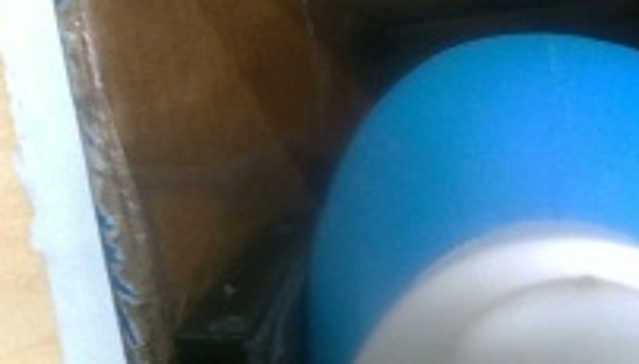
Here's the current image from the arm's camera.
Prompt: what's the real distance the spot at pixel (156,64) to the white cap seen at (548,356)
Tell me briefly.
Response: Estimated: 0.057 m.

Prompt: How far is the spot at pixel (213,140) from the spot at pixel (140,248)? Tell me briefly.
Response: Approximately 0.023 m.

Prompt: Is it more than 0.043 m from the camera to the spot at pixel (260,125)? (Y/N)
Response: Y

Prompt: What's the distance to the spot at pixel (213,140) from the camera position? Tell me briefly.
Response: The depth is 0.098 m.

Prompt: Give me the depth of the white cap seen at (548,356). Tell me briefly.
Response: Somewhere near 0.054 m.

